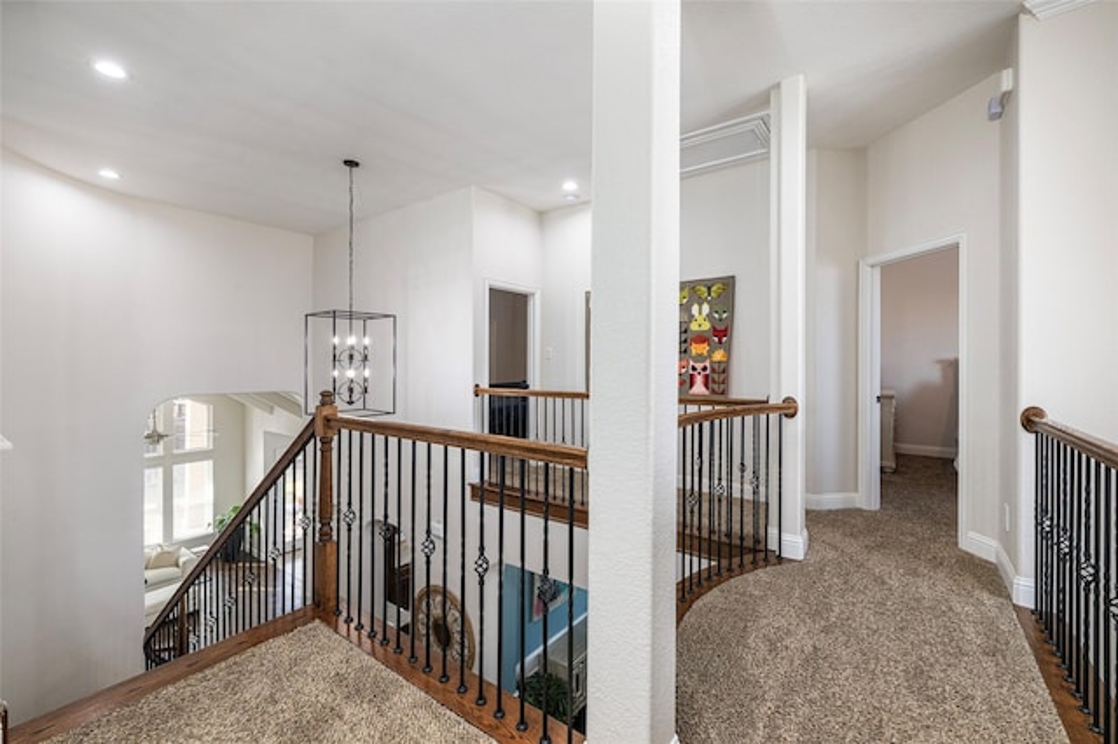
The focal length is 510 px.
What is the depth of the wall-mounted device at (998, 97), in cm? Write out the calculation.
Edge pixels: (1011, 67), (992, 121)
Physical size ~ 32.1 cm
Size in the image = sqrt((1011 - 992)**2 + (121 - 67)**2) = 57 px
Distance from the camera = focal length * physical size / size in the image = 510 * 32.1 / 57 = 287.2 cm
